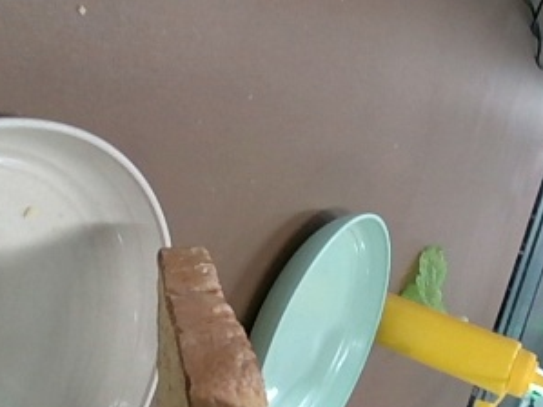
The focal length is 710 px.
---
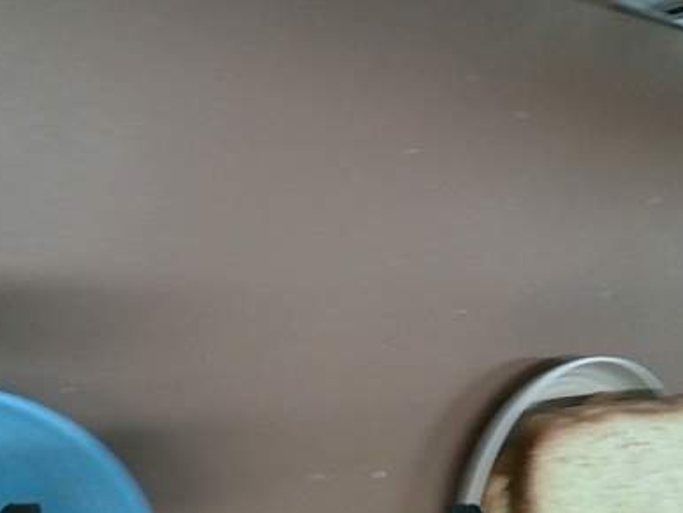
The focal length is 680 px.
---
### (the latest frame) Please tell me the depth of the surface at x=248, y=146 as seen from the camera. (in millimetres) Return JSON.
{"value_mm": 321}

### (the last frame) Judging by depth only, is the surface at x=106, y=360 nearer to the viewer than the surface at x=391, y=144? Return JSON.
{"value": true}

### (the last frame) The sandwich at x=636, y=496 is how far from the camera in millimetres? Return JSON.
{"value_mm": 400}

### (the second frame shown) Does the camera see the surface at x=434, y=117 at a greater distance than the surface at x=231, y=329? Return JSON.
{"value": true}

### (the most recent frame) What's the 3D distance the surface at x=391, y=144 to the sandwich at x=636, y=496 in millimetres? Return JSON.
{"value_mm": 245}

